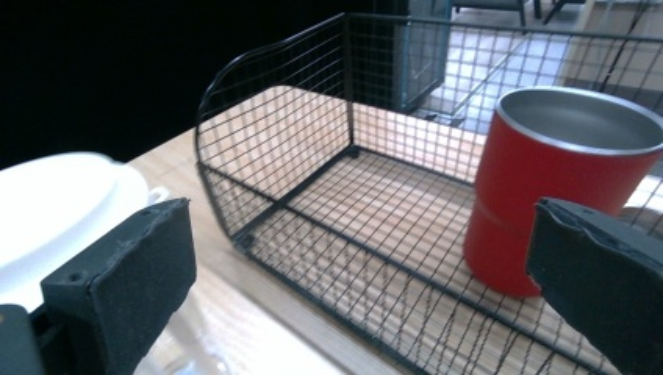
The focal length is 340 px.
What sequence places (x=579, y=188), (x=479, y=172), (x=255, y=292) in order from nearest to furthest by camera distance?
(x=579, y=188), (x=479, y=172), (x=255, y=292)

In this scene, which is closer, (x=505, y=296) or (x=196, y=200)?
(x=505, y=296)

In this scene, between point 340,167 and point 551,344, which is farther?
point 340,167

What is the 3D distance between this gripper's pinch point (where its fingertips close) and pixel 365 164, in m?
0.307

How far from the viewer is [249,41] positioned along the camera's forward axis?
1.328 metres

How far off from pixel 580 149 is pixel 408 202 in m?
0.199

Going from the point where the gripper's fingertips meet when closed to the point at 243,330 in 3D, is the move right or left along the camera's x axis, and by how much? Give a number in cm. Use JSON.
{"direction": "left", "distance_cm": 7.6}

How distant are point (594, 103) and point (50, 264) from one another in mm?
287

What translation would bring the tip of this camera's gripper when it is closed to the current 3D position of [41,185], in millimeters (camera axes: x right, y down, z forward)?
(-113, -7, 9)

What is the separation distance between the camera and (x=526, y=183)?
7.36 inches

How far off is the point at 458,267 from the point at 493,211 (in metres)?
0.090

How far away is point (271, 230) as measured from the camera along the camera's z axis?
13.45 inches

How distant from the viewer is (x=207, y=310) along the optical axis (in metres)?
0.278

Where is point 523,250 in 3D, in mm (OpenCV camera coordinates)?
(123, 41, 217)

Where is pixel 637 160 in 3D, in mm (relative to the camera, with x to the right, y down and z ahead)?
(148, -13, 163)

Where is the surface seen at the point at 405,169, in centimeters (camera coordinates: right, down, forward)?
(8.8, -2.1, 39.9)

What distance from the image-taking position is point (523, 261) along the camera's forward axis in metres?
0.224

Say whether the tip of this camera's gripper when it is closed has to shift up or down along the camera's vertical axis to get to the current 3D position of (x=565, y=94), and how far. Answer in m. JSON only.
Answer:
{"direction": "up", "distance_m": 0.068}

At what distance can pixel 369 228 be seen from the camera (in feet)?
1.086

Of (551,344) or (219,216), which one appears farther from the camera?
(219,216)

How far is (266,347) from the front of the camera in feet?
0.818

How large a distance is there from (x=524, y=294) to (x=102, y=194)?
270 millimetres

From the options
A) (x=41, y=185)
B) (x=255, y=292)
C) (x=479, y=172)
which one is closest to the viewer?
(x=41, y=185)

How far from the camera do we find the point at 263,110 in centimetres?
56.8

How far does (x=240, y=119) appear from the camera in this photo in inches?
21.55

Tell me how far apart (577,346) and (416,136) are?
291mm
